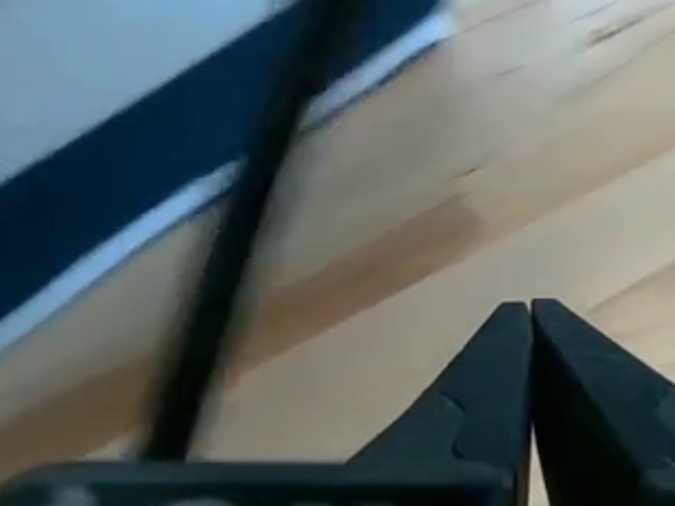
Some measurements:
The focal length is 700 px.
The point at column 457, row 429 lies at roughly 0.065 meters from the camera.
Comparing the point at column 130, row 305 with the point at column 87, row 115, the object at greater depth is the point at column 130, row 305.
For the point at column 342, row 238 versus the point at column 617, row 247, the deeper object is the point at column 342, row 238.
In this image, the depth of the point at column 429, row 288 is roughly 0.253 meters.
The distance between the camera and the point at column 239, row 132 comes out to 0.280 meters.
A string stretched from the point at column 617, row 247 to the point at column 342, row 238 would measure 0.106 meters.
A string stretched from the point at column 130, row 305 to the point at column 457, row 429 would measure 0.243 meters.
